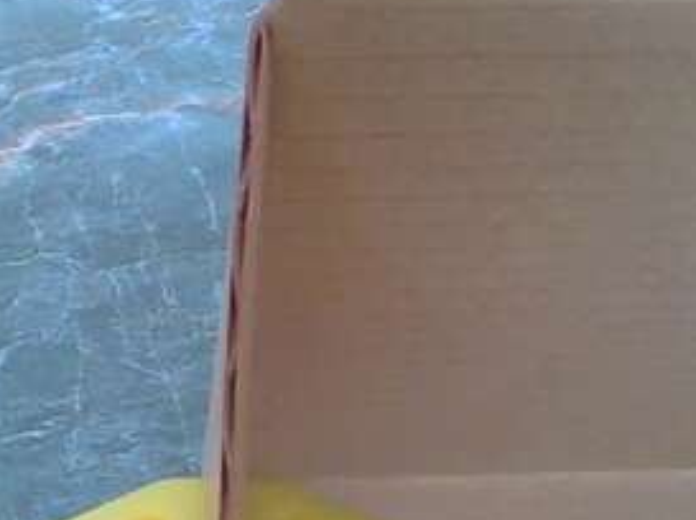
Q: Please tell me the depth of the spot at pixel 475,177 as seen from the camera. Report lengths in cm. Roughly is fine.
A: Roughly 8 cm.
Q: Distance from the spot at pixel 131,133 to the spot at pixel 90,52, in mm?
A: Roughly 37 mm.
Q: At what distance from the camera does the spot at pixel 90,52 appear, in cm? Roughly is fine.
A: Roughly 27 cm.
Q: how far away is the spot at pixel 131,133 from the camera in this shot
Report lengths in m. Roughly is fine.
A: Roughly 0.25 m.
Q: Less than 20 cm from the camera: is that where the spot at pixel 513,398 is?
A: Yes.
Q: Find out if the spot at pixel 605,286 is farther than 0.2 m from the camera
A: No.
